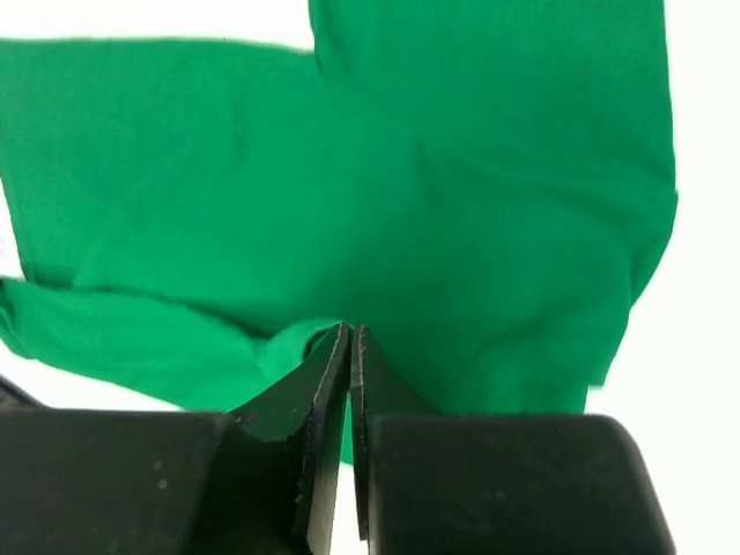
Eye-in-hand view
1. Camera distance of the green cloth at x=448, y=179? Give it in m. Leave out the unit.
0.266
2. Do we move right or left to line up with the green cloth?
right
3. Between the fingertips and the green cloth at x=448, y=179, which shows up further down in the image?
the fingertips
